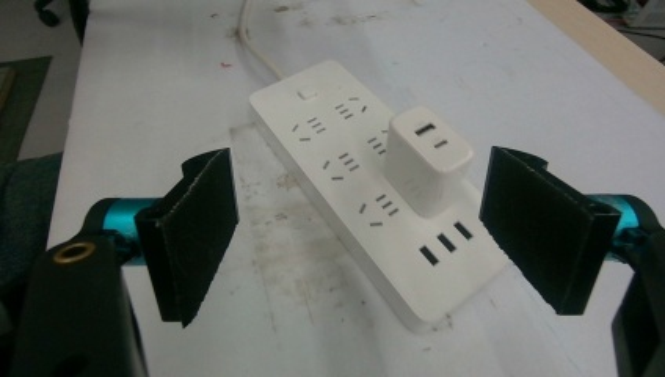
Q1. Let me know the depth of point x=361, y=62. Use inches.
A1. 13.5 in

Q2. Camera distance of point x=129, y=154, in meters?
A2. 0.283 m

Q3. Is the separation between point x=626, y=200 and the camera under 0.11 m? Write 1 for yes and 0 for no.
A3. 1

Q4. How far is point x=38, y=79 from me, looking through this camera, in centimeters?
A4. 136.7 cm

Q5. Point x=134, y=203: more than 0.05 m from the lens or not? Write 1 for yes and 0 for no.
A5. 1

